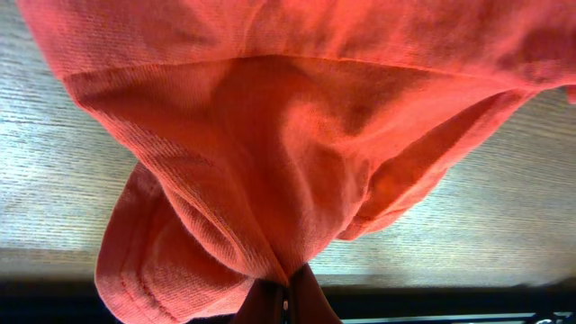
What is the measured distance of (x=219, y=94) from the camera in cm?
11.1

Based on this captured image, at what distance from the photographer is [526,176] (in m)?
0.178

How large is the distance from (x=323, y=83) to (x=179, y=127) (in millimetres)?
59

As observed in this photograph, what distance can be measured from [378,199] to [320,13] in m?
0.097

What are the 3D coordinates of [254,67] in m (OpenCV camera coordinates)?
(-0.013, -0.037, 0.114)

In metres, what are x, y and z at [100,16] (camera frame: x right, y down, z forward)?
(-0.058, -0.045, 0.089)

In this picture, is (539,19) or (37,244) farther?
(37,244)

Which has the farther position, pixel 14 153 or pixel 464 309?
pixel 464 309

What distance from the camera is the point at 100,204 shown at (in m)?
0.144

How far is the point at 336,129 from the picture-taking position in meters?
0.126

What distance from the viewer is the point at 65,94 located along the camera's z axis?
11.2 cm

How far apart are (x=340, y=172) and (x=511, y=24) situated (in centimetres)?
9.3

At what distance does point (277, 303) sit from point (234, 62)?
87 mm

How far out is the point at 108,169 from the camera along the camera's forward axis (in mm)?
133

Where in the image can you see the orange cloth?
(269, 162)

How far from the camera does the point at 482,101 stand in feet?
0.454

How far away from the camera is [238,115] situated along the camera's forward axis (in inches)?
4.35

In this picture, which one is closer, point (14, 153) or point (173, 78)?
point (173, 78)
